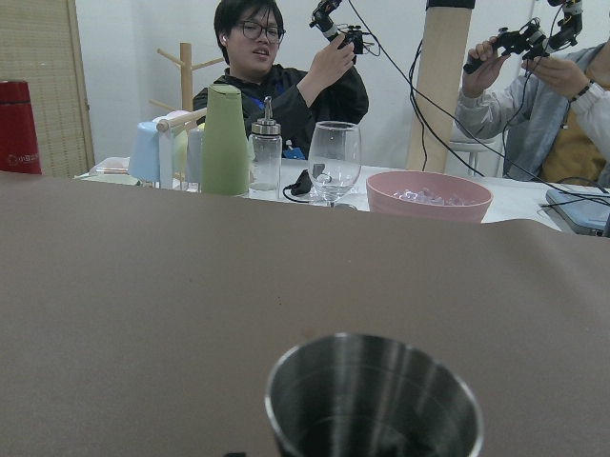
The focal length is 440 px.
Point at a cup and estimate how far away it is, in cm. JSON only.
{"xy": [348, 394], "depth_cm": 11.9}
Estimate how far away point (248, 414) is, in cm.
24.3
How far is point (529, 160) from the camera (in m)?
1.373
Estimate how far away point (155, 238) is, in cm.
45.3
